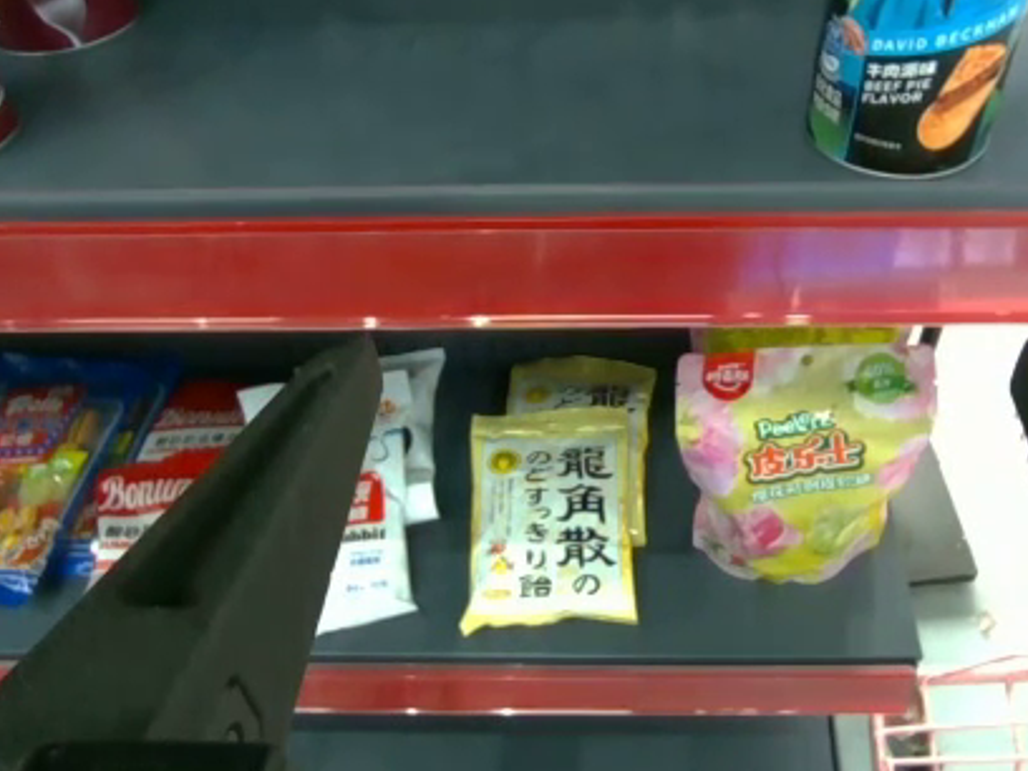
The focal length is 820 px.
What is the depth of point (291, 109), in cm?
33.9
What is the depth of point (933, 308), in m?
0.311
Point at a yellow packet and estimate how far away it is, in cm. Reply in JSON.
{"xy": [550, 479], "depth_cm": 72.6}
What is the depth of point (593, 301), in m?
0.303
